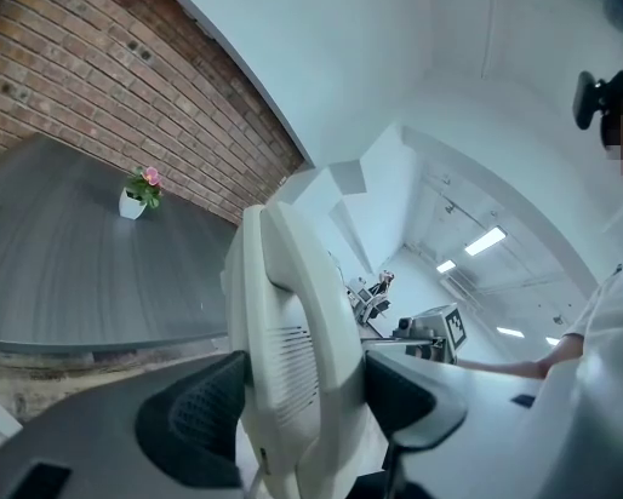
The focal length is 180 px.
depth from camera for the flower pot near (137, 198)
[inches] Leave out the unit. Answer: 15.5
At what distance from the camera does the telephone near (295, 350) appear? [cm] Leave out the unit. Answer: 10.5
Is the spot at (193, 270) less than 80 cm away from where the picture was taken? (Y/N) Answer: Y.
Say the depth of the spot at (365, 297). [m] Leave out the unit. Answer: 3.756
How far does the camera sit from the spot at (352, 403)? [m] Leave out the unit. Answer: 0.080
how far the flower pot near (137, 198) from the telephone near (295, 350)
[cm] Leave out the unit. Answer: 60.5
